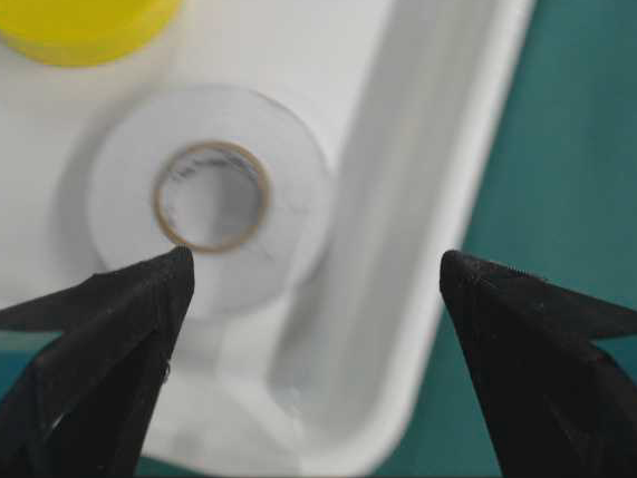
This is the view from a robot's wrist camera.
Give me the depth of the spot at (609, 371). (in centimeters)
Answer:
~9.3 cm.
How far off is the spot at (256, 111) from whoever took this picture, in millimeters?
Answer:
~225 mm.
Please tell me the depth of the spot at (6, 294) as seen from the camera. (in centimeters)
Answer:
~22.4 cm.
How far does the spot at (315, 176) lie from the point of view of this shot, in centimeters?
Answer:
~23.1 cm.
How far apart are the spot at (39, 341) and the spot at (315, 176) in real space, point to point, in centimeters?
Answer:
~14.5 cm.
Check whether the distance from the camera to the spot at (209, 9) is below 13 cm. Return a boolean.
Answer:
False
